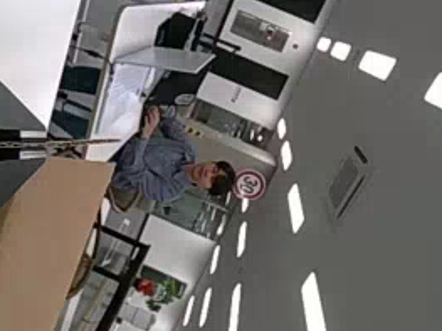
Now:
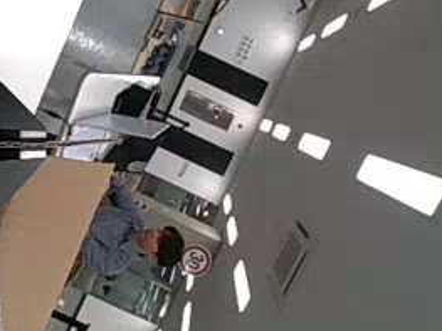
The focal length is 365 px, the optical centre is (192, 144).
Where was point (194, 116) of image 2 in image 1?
[246, 39]
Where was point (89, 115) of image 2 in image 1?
[130, 51]
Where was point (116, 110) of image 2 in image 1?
[159, 42]
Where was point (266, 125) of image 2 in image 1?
[324, 43]
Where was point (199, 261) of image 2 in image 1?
[253, 185]
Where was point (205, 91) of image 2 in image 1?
[257, 10]
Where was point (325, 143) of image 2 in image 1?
[390, 62]
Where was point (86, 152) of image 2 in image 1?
[132, 87]
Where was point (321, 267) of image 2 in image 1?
[379, 193]
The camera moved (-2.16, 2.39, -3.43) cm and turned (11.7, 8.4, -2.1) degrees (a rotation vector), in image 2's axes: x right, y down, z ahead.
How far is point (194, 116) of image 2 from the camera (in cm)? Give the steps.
Match in image 1: (246, 39)
Lens distortion: small
Corrected for the turn = (246, 39) rotated by (-11.7, -8.4, 2.1) degrees = (193, 118)
Disparity in y = 118 - 116 = 2 px, too small to triangulate
Depth by eye ~ 978.4 cm
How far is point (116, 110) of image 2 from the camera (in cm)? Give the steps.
Match in image 1: (159, 42)
Lens distortion: small
Corrected for the turn = (159, 42) rotated by (-11.7, -8.4, 2.1) degrees = (108, 116)
Disparity in x = 108 - 116 = -8 px, too small to triangulate
Depth by eye ~ 146.8 cm
